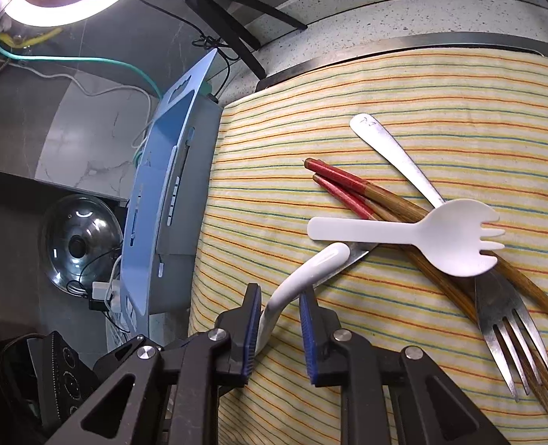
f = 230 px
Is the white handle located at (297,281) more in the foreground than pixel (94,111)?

Yes.

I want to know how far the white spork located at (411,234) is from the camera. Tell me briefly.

Depth: 9.2 centimetres.

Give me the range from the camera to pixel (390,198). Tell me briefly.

10.5 centimetres, roughly.

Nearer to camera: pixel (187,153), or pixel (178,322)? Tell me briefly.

Should be pixel (187,153).

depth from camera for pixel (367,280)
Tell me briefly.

Depth: 11.7 centimetres.

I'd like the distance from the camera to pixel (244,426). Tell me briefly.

Depth: 14.9 centimetres.

